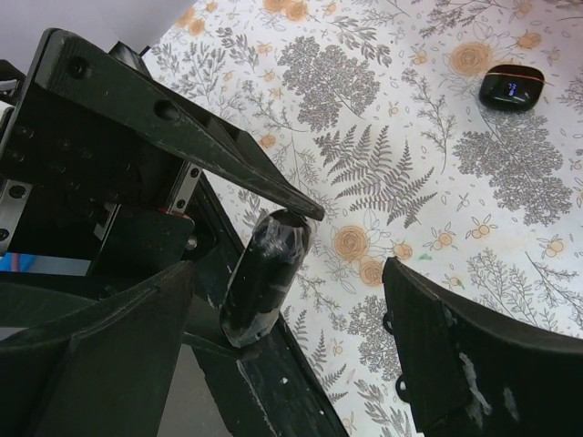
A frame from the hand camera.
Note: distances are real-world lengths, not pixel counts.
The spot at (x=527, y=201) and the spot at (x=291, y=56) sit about 33.3 centimetres from each other.
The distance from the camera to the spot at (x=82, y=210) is 17.7 centimetres.
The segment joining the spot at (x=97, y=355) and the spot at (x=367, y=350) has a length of 34.0 centimetres.
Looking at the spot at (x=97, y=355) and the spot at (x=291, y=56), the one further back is the spot at (x=291, y=56).
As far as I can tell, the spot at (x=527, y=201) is 34.0 centimetres from the camera.
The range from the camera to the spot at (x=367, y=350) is 37.5 centimetres.
